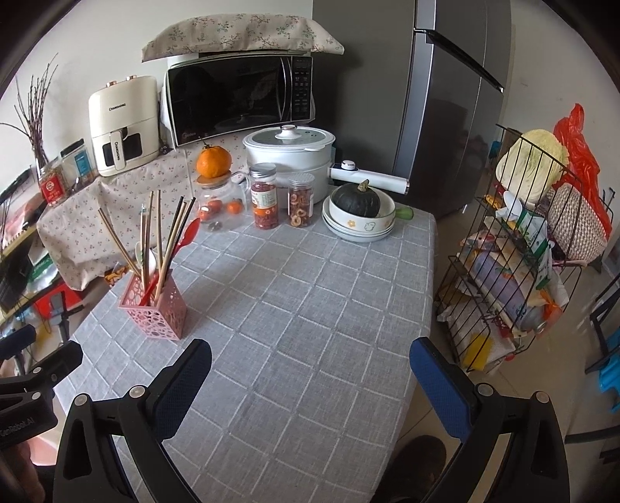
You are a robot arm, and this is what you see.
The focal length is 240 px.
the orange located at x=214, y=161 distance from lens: 43.7 centimeters
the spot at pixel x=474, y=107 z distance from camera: 62.6 centimeters
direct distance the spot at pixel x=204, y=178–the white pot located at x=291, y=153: 20.4 centimeters
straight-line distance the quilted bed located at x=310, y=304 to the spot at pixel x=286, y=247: Not in frame
